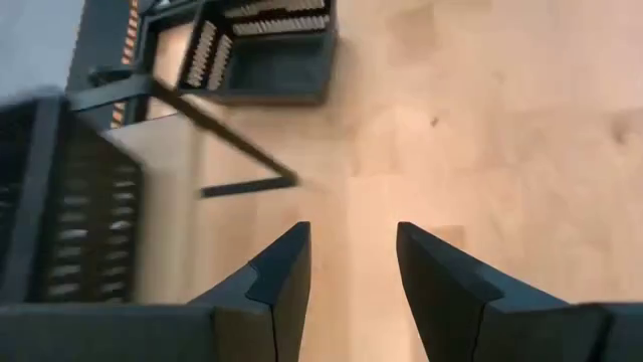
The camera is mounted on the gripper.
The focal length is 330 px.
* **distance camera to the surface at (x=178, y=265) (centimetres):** 16
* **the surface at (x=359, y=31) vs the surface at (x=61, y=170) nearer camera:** surface at (x=61, y=170)
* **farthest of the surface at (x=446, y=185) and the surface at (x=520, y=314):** surface at (x=446, y=185)
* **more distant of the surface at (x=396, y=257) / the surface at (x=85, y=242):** surface at (x=396, y=257)
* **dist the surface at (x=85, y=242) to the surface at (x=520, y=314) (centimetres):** 15
